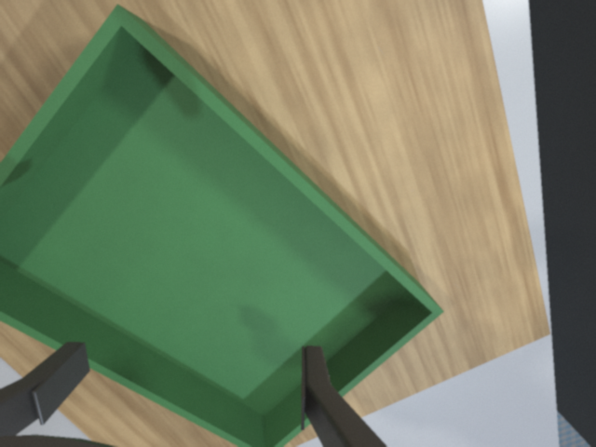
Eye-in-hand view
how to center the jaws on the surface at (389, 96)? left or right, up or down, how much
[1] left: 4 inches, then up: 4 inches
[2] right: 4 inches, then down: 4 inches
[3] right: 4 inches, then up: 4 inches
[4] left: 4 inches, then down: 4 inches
[3] right: 4 inches, then up: 4 inches
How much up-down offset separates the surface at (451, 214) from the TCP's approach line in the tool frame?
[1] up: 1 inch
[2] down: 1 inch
[1] up: 1 inch
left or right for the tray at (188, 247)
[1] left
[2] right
[1] left
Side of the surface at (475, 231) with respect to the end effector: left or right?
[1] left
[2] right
[2] right
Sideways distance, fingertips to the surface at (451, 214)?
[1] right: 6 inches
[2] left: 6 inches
[1] right: 6 inches
